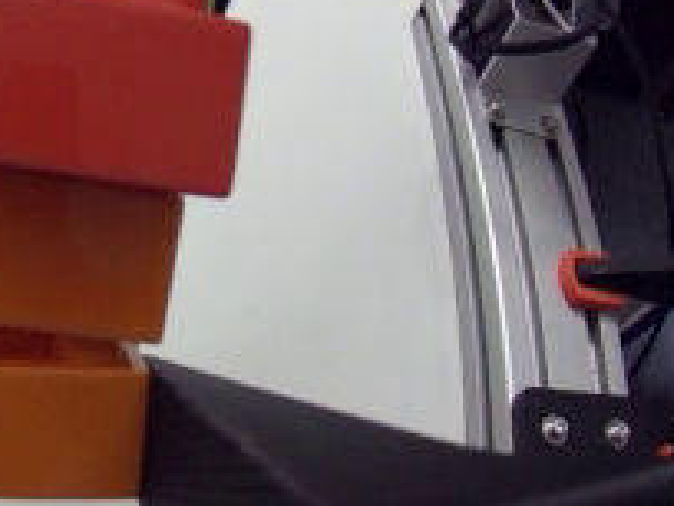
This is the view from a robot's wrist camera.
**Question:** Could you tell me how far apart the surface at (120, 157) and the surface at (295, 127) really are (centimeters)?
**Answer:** approximately 34.7 cm

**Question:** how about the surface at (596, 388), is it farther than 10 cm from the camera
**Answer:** yes

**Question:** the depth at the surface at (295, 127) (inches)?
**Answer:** approximately 16.4 in

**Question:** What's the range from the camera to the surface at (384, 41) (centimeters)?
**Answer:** approximately 48.5 cm

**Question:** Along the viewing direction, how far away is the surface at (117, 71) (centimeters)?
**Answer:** approximately 7.3 cm

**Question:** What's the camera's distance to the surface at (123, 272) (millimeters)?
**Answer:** approximately 88 mm

